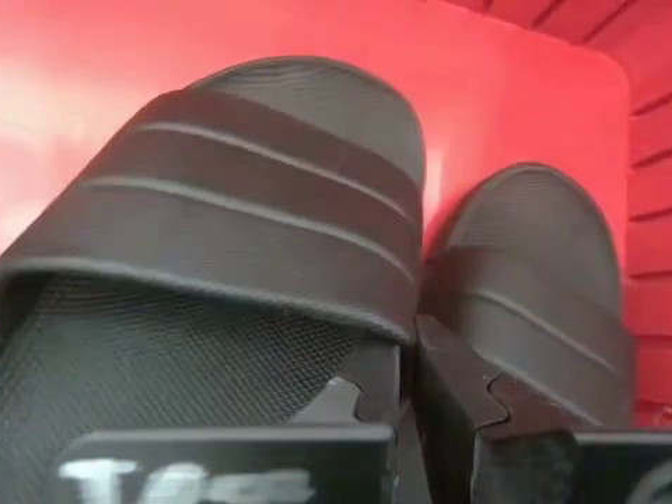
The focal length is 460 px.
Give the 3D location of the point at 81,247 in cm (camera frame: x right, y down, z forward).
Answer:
(-5.4, -0.1, 10.0)

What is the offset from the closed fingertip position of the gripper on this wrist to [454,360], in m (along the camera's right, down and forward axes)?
(0.004, 0.000, -0.030)

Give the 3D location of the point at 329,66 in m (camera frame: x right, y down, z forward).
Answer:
(-0.002, -0.064, 0.157)

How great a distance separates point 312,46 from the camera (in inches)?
8.33

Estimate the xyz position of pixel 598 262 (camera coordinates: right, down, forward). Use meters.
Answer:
(0.118, 0.005, 0.198)

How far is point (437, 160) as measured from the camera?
21.8 centimetres

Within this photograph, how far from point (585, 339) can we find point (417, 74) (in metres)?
0.14

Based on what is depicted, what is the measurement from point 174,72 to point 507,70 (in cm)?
16.5

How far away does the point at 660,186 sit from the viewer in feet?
0.73

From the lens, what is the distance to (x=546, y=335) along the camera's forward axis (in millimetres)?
157

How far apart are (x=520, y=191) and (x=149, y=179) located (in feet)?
0.50

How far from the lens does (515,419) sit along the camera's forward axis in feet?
0.19

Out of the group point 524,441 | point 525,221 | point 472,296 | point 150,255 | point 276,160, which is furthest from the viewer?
point 525,221

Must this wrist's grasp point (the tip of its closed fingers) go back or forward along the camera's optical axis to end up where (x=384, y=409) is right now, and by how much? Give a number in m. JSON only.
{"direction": "back", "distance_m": 0.046}

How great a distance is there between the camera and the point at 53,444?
9.9 centimetres

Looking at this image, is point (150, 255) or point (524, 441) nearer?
point (524, 441)

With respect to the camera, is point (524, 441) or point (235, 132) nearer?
point (524, 441)

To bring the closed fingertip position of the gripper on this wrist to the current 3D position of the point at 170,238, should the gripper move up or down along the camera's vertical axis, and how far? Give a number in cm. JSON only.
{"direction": "up", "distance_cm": 2.2}

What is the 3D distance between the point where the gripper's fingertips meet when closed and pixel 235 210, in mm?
51

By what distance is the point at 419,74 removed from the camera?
0.727 ft

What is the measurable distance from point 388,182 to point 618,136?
0.605 ft

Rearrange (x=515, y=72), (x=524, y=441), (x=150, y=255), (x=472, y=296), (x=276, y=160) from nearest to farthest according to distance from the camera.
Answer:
(x=524, y=441) → (x=150, y=255) → (x=276, y=160) → (x=472, y=296) → (x=515, y=72)

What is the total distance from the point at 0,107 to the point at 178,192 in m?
0.12

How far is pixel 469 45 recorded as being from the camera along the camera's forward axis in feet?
0.77

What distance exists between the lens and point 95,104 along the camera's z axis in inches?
7.51

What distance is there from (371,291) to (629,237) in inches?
7.93

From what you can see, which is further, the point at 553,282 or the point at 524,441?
the point at 553,282
